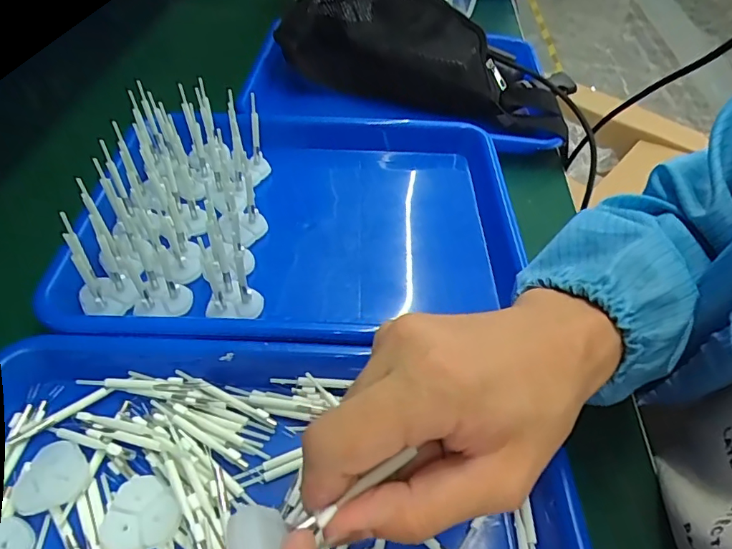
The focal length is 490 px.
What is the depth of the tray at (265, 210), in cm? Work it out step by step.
Edge pixels: (62, 219), (521, 238)
True span ≈ 37.9 cm
Span in pixels = √((521 - 62)² + (238 - 219)²) = 459 px
Distance = focal length · true span / span in pixels = 490 · 37.9 / 459 = 40.5 cm
